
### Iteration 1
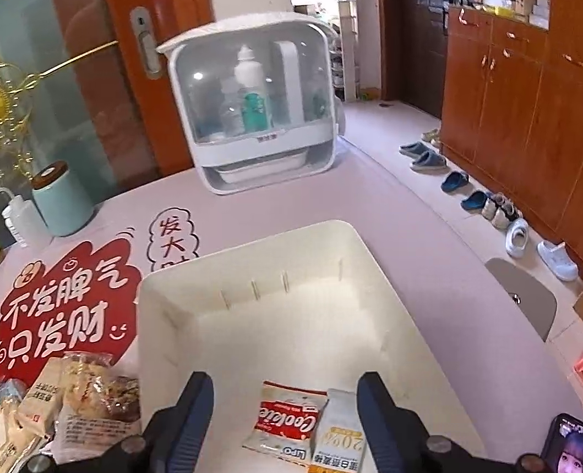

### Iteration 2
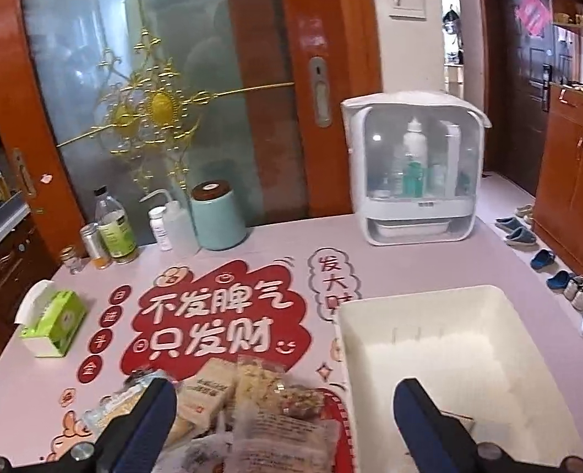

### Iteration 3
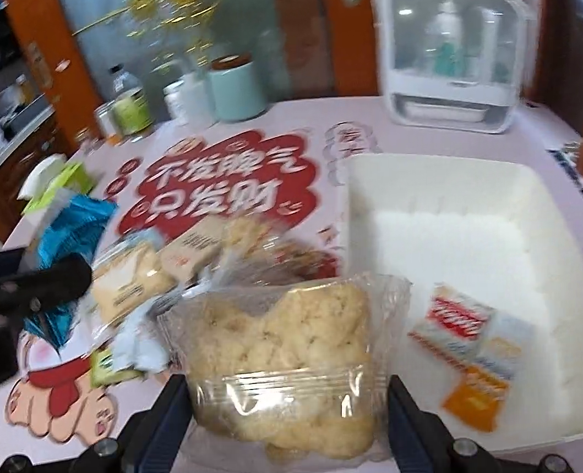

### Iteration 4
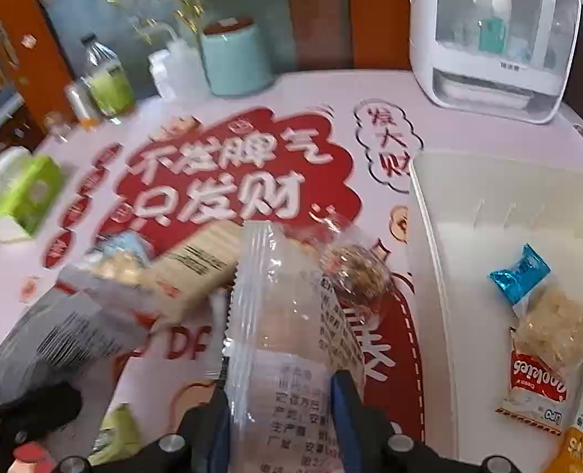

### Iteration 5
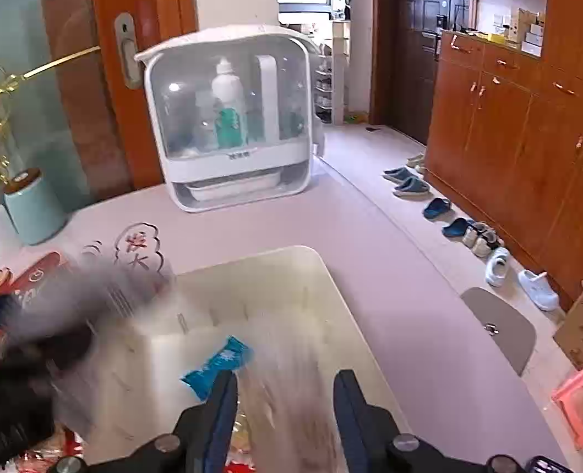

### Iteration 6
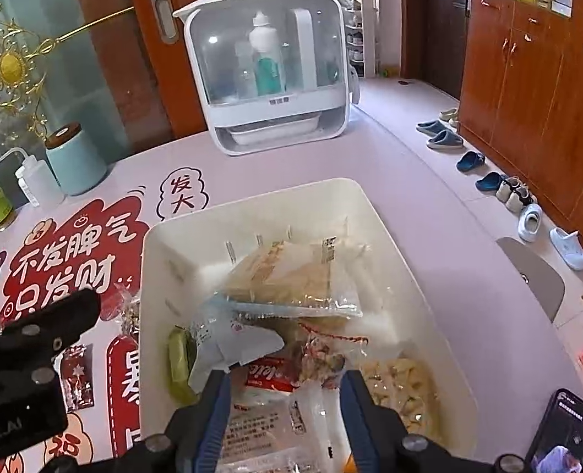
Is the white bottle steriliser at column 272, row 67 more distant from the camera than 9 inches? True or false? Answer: true
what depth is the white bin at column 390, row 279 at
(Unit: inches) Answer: ~12.7 inches
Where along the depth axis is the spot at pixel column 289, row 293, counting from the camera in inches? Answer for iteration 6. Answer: ~11.4 inches
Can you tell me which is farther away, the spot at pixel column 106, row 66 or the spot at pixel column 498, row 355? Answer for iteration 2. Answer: the spot at pixel column 106, row 66
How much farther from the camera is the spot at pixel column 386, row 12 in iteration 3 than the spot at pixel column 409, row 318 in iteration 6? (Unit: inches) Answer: 6.5 inches
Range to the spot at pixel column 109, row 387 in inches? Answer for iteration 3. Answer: ~12.0 inches
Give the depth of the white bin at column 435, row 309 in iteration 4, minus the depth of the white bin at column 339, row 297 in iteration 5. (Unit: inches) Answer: -4.2 inches
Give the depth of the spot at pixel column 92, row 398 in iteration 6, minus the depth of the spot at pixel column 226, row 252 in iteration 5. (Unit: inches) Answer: -7.5 inches
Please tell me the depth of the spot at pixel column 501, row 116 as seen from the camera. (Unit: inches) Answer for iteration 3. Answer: ~20.9 inches
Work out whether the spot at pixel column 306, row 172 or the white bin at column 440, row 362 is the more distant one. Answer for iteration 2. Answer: the spot at pixel column 306, row 172
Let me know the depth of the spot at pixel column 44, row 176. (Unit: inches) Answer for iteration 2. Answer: ~28.1 inches
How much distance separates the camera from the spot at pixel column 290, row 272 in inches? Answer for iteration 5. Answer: ~14.6 inches
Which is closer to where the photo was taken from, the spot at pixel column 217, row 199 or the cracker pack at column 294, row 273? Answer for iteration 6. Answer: the cracker pack at column 294, row 273
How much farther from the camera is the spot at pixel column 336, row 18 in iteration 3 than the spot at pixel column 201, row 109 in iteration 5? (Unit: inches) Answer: 4.5 inches
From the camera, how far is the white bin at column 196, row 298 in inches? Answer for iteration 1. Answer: ~15.1 inches
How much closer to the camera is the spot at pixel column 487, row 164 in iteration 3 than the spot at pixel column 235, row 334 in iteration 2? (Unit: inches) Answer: 6.7 inches
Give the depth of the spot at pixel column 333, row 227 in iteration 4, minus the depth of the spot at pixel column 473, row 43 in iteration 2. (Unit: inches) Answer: -83.3 inches
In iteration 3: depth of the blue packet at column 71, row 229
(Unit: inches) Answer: ~5.2 inches
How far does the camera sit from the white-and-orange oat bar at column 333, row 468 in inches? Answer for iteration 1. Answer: ~9.4 inches
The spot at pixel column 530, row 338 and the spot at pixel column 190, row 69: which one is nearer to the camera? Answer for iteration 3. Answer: the spot at pixel column 530, row 338
